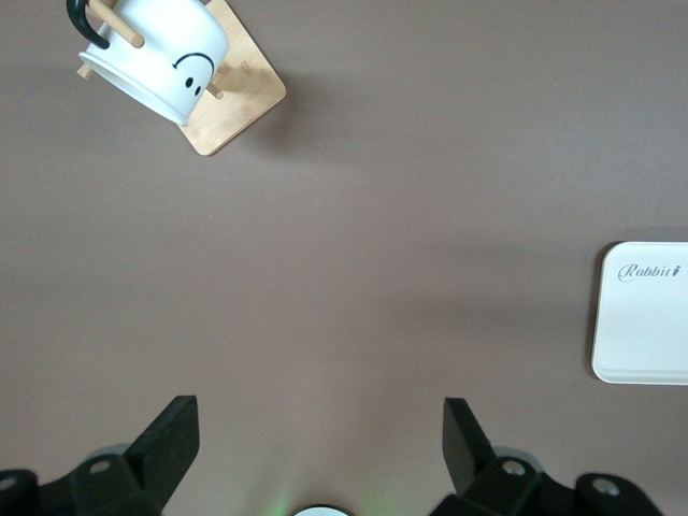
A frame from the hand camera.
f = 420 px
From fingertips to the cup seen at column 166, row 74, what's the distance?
around 29.3 centimeters
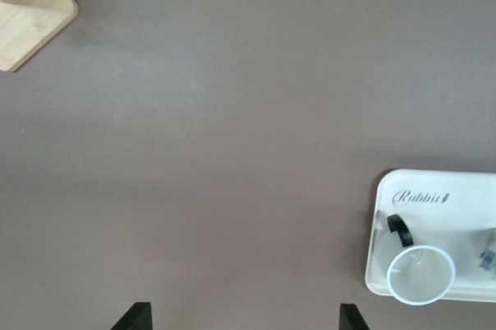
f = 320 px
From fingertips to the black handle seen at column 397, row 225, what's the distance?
around 35.4 centimeters
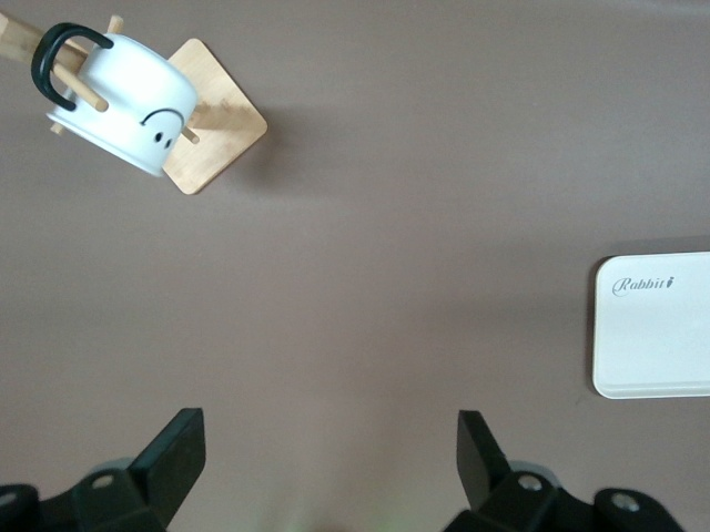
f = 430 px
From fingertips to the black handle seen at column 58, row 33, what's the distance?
around 33.9 centimeters
